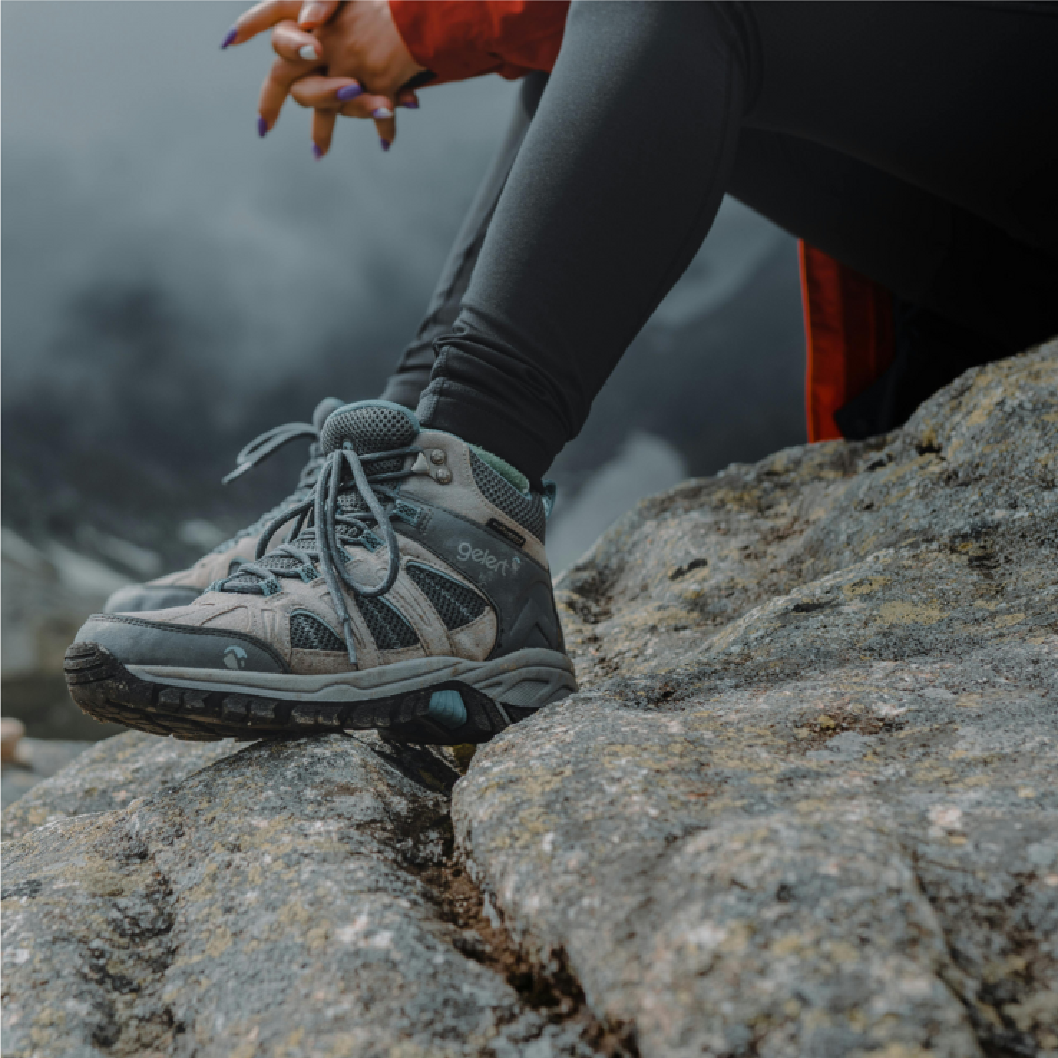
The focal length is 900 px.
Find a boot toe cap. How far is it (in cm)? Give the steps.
Position in the image: (178, 645)
Opposite edges: (80, 631), (287, 665)
Span in pixels = √((287 − 80)² + (665 − 631)²) = 210 px
Actual span ≈ 10.6 cm
Distance from the camera = focal length × actual span / span in pixels = 900 × 10.6 / 210 = 45.4 cm
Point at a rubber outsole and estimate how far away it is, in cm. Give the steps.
Position in the image: (270, 711)
Opposite edges: (72, 694), (528, 716)
Span in pixels = √((528 − 72)² + (716 − 694)²) = 457 px
Actual span ≈ 23.7 cm
Distance from the camera = focal length × actual span / span in pixels = 900 × 23.7 / 457 = 46.7 cm
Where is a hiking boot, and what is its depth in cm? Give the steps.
Position in the image: (354, 608)
Opposite edges: (79, 703), (539, 544)
Span in pixels = √((539 − 79)² + (703 − 544)²) = 487 px
Actual span ≈ 27.4 cm
Distance from the camera = focal length × actual span / span in pixels = 900 × 27.4 / 487 = 50.6 cm
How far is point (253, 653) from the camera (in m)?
0.468
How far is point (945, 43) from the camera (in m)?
0.579
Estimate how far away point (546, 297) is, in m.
0.530
